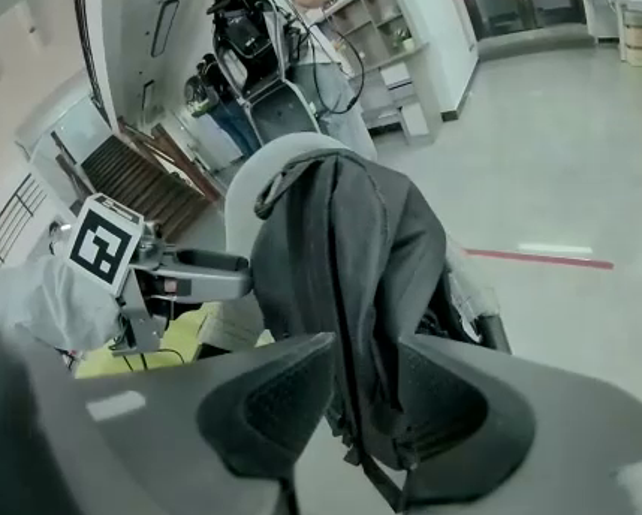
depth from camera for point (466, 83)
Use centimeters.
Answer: 164.3 cm
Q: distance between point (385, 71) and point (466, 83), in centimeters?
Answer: 130.5 cm
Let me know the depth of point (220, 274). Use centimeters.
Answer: 27.2 cm
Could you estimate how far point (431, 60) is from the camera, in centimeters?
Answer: 120.0 cm
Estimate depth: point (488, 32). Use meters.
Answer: 1.766 m
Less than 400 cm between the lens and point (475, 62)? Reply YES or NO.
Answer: YES
